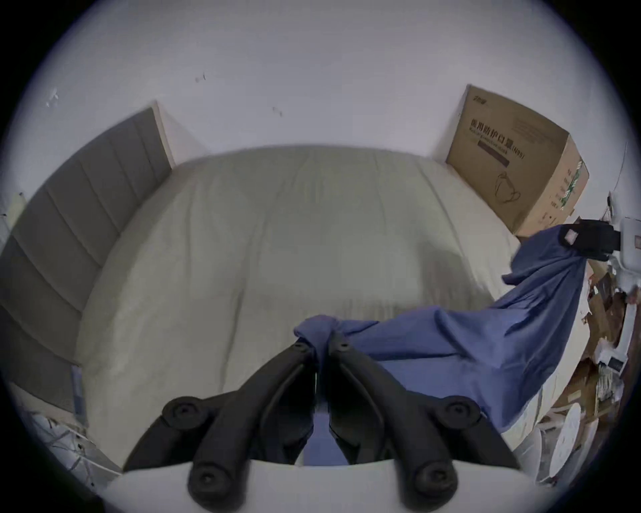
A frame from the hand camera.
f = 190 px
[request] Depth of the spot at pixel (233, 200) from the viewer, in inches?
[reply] 19.5
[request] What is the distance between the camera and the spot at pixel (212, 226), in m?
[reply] 0.427
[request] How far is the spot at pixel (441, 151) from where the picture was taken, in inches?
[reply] 32.2
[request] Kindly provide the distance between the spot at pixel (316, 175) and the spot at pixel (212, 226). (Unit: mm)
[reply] 357
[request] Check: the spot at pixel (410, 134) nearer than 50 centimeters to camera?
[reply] no
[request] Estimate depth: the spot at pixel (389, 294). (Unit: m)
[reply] 0.328
